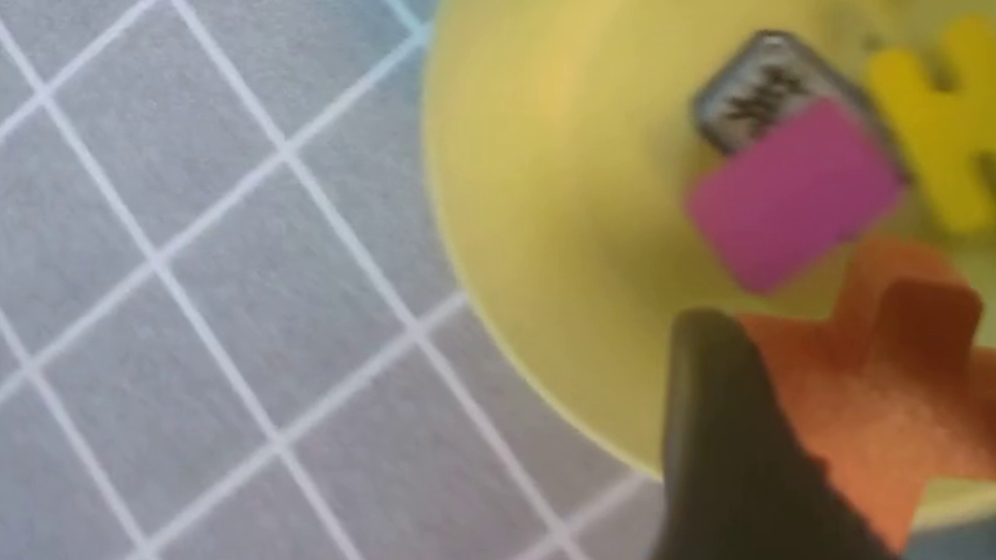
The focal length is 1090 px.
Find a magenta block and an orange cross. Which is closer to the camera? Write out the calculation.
Magenta block: pixel (816, 180), depth: about 20.1 cm
Orange cross: pixel (888, 397), depth: about 12.3 cm
Comparison: 12.3 < 20.1
Closer: orange cross
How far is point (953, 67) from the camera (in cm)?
19.8
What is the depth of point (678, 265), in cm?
21.0
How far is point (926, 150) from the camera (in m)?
0.196
